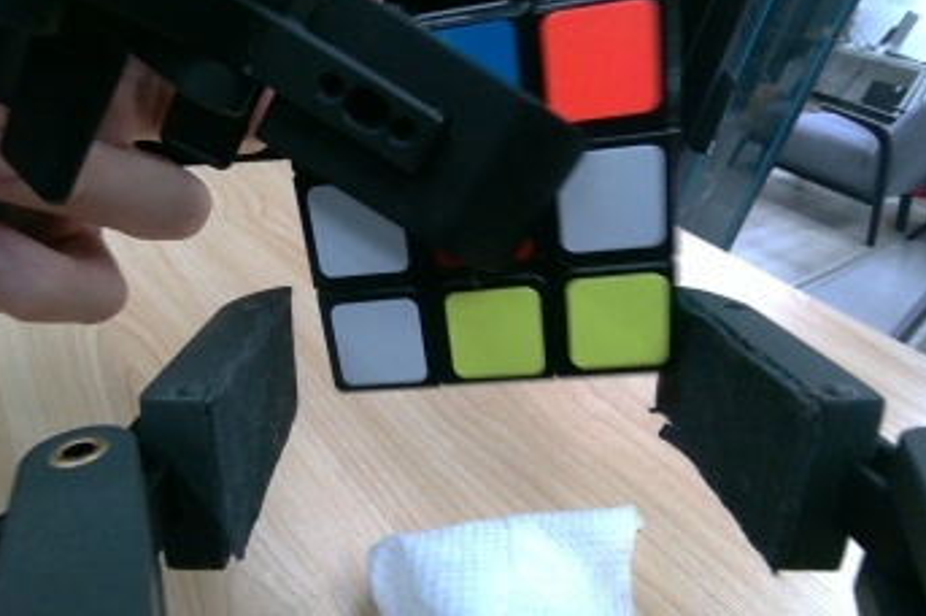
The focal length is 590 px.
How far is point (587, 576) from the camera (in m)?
0.205
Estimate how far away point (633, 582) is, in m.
0.213
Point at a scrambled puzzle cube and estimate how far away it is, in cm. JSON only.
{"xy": [433, 322], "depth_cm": 8.4}
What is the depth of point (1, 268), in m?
0.100
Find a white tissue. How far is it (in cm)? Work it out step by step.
Position in the image: (541, 563)
Opposite edges: (371, 560), (630, 560)
Apparent size = 630 − 371 = 259 px
Actual size ≈ 9.4 cm
Depth = focal length × actual size / apparent size = 590 × 9.4 / 259 = 21.4 cm
